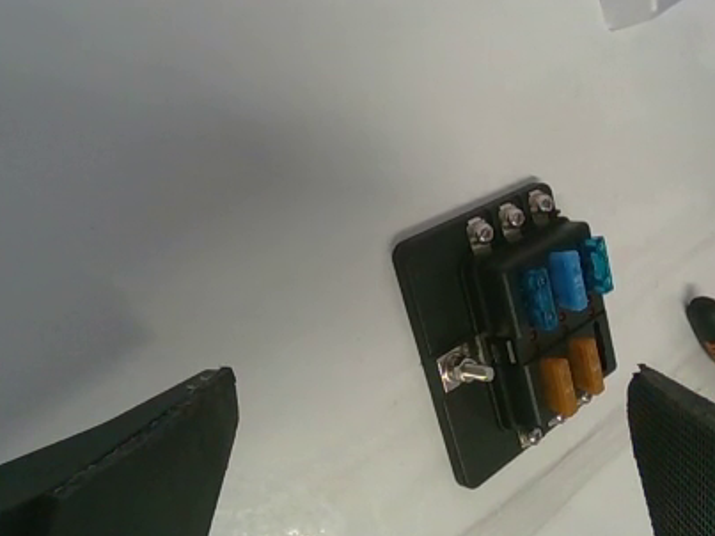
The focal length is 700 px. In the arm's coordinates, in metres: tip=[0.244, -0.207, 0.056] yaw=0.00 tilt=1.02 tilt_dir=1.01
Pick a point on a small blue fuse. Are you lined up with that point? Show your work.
Small blue fuse: pixel (595, 254)
Where the gripper would land, going straight down: (289, 352)
Gap right in the picture: about 0.098 m
Gap up in the picture: about 0.026 m
Picture right, in the arm's axes = (cos(yaw), sin(yaw)) = (cos(0.00), sin(0.00)) = (1.000, 0.000)
Picture up, in the arm's axes = (-sin(yaw), cos(yaw)) = (0.000, 1.000)
Move = gap right * picture right + gap up * picture up = 0.098 * (1.000, 0.000) + 0.026 * (0.000, 1.000) = (0.098, 0.026) m
Goal = tip + move = (0.244, -0.207) + (0.098, 0.026) = (0.342, -0.181) m
Length of the move = sqrt(0.098^2 + 0.026^2) = 0.101 m
Lined up (within 0.02 m)? 0.101 >= 0.02, so no
